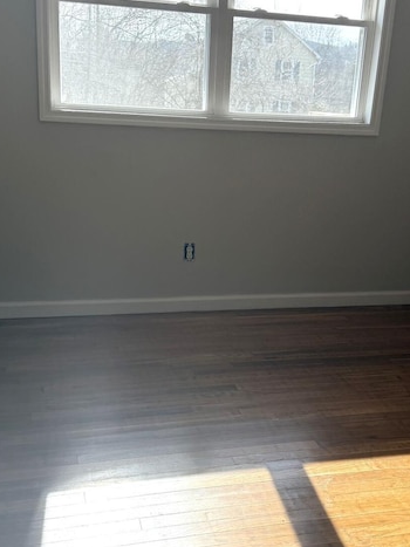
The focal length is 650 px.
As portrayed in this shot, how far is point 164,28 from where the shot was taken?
152 inches

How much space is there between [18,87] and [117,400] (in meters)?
1.89

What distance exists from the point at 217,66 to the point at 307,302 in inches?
64.2

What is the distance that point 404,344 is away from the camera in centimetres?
384

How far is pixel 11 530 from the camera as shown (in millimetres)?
2075

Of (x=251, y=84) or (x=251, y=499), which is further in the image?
(x=251, y=84)

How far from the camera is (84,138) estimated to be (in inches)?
153

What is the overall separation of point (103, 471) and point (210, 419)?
580 millimetres

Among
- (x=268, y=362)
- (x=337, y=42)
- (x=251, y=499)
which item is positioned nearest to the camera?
(x=251, y=499)

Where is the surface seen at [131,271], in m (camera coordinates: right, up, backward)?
(-0.46, 0.01, -4.13)

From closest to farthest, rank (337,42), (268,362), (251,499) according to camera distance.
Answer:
(251,499) → (268,362) → (337,42)

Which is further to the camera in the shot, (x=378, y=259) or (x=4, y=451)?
(x=378, y=259)

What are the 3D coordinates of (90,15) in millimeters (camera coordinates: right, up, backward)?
(-633, 1432, -3772)

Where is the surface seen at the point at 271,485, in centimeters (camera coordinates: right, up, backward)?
(24, -78, -236)

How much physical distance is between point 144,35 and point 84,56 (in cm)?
36

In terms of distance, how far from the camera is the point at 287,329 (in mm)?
3987

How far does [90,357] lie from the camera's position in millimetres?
3454

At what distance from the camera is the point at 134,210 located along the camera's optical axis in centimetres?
404

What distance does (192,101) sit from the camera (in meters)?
4.02

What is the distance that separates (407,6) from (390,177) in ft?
3.43

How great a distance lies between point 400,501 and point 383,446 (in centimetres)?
39

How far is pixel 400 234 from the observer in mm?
4466

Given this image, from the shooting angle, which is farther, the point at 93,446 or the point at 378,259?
the point at 378,259
